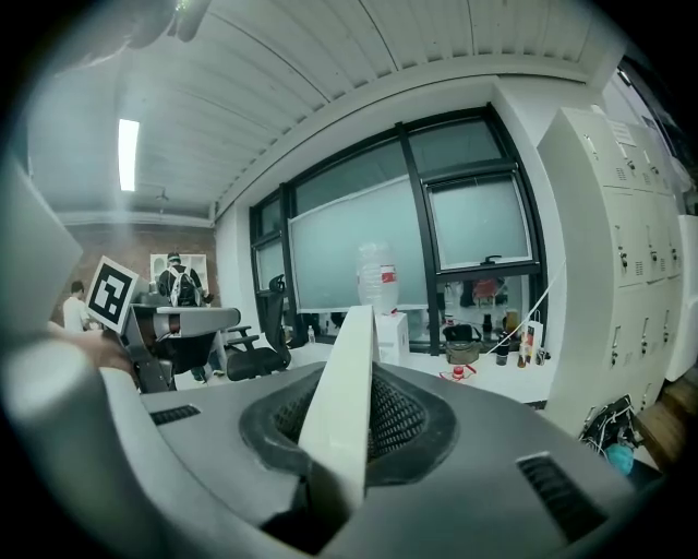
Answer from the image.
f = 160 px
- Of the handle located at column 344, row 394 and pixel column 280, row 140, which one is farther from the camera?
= pixel column 280, row 140
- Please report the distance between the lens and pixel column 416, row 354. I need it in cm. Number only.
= 135.5
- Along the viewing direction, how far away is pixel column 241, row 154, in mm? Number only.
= 1606
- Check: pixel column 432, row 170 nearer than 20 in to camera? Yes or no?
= no
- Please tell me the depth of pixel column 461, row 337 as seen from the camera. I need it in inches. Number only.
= 54.1
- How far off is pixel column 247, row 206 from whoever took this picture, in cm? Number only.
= 244.2
